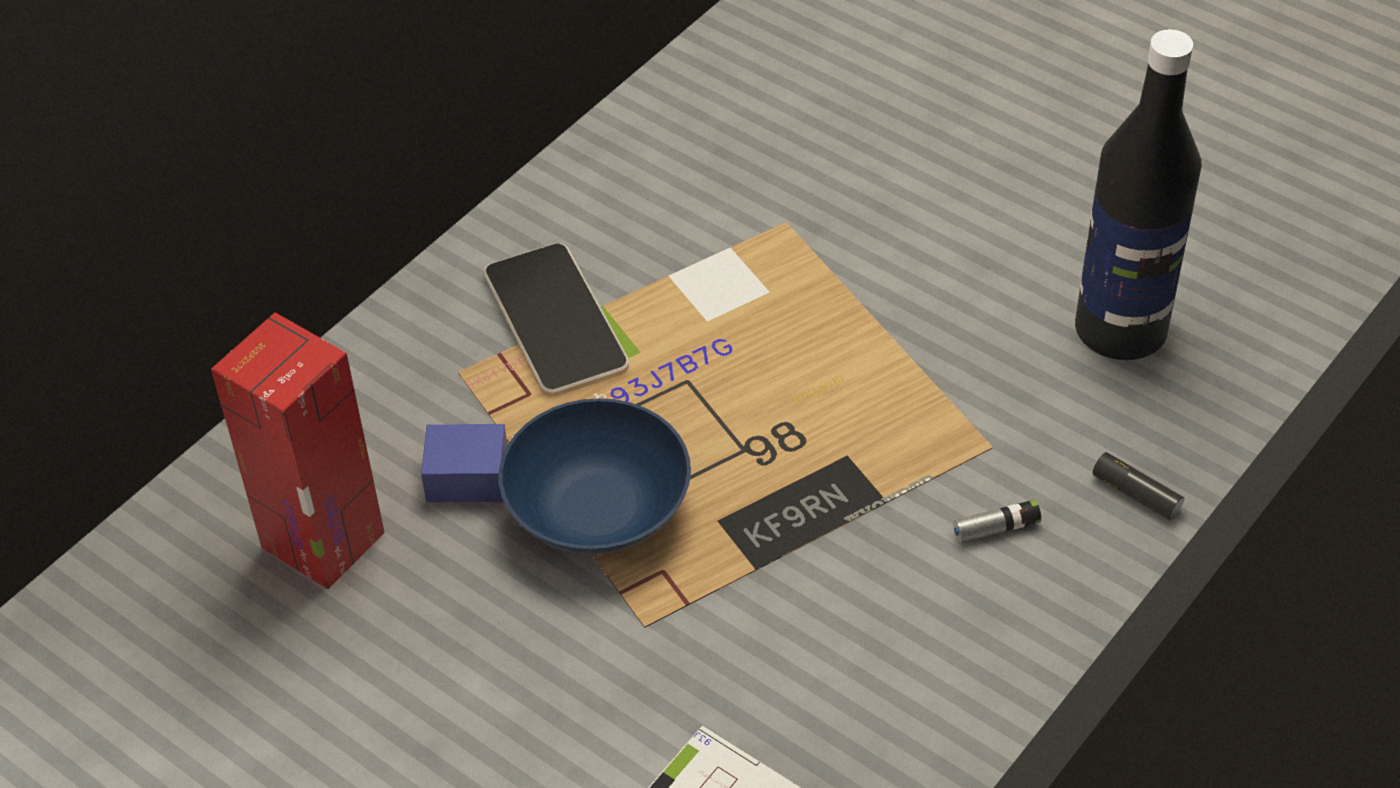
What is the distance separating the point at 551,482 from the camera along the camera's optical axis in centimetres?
173.7

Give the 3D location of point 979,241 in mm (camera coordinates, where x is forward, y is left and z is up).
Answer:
(1910, -238, 130)

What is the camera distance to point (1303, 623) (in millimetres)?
1407

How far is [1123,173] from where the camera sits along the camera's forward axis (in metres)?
1.681

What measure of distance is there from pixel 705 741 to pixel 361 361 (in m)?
0.475

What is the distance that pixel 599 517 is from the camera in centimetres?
171.7

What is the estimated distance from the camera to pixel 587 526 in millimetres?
1712

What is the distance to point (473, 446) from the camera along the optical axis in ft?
5.668

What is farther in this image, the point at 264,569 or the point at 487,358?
the point at 487,358

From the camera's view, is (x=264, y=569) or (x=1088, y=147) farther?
(x=1088, y=147)

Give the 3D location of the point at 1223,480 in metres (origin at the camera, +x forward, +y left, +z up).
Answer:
(1.735, -0.405, -0.067)

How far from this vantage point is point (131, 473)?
210.7cm

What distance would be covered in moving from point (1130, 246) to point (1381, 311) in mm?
502

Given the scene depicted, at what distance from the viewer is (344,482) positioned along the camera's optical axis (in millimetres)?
1636

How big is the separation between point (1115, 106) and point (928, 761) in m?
0.711

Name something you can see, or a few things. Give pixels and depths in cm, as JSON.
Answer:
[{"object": "bowl", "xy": [594, 475], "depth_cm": 174.4}, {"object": "battery", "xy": [997, 521], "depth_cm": 169.3}]

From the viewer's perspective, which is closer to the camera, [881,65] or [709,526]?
[709,526]

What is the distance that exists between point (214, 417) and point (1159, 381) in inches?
36.09
